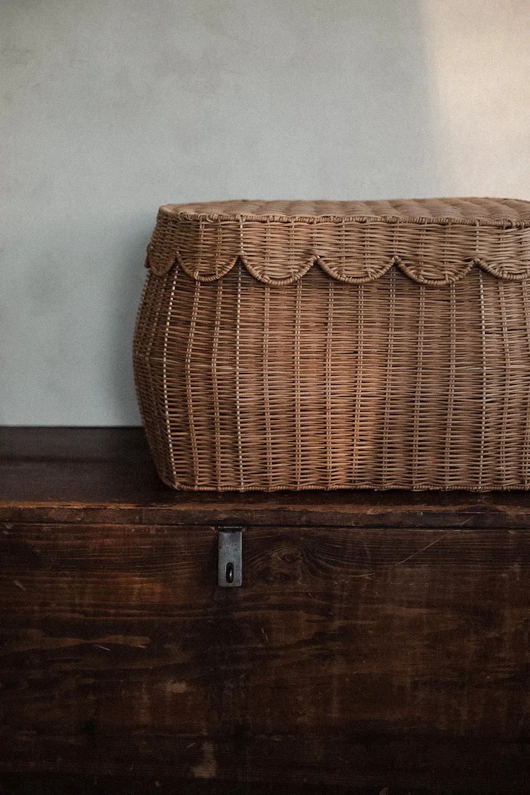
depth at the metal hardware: 132 cm
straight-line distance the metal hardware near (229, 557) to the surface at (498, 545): 31 cm
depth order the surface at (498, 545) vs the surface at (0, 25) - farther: the surface at (0, 25)
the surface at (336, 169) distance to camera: 169 cm
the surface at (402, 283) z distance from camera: 134 cm
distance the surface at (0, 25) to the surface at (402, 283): 78 cm
